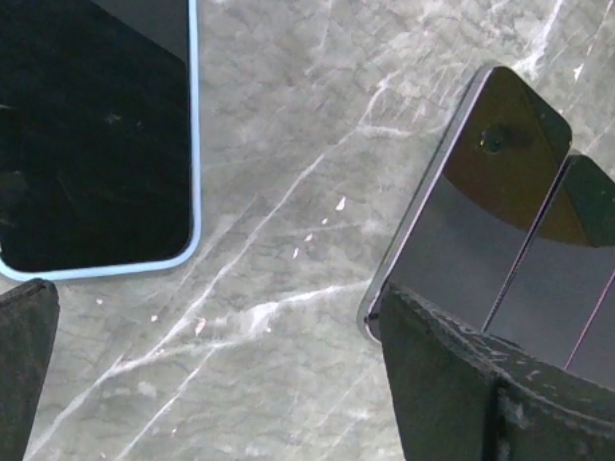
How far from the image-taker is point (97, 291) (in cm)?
21.1

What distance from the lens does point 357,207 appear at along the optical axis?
26.7 cm

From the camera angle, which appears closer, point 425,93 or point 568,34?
point 425,93

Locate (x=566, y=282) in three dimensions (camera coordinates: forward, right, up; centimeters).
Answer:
(33.4, 14.0, -2.8)

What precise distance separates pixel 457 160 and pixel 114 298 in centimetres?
16.9

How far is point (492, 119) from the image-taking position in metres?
0.288

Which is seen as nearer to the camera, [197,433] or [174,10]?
[174,10]

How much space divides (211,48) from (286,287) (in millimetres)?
104

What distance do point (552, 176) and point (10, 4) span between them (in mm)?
266

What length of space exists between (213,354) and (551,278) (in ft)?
0.630

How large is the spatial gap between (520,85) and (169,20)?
0.179 meters

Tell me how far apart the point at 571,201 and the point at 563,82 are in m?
0.064

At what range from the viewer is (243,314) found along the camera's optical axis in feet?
0.802

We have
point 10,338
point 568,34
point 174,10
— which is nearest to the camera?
point 10,338

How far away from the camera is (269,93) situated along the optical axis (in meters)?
0.237

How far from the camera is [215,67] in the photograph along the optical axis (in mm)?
224

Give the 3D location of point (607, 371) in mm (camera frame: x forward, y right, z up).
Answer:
(365, 176, -84)

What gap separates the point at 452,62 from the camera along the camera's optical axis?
0.932 ft

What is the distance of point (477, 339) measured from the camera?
0.352 feet

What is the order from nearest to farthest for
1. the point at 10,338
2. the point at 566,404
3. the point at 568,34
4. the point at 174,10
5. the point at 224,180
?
the point at 566,404
the point at 10,338
the point at 174,10
the point at 224,180
the point at 568,34

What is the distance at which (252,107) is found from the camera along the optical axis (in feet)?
0.768

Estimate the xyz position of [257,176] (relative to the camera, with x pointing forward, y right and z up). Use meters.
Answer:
(0.239, -0.021, 0.022)
